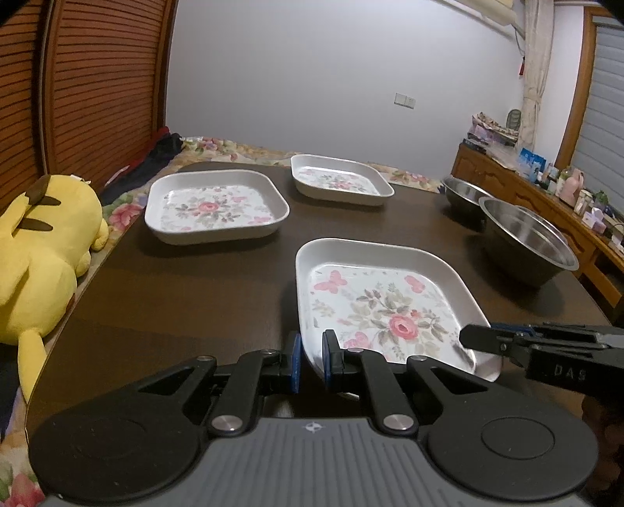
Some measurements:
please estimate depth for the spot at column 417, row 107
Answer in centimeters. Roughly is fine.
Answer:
190 cm
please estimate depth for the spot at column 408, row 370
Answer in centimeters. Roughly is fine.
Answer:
9 cm
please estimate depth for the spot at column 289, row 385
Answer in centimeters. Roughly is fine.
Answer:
10 cm
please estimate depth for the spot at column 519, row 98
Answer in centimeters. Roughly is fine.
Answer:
171 cm
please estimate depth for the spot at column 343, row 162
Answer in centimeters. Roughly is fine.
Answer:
48 cm
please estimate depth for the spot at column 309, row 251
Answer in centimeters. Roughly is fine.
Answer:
23 cm
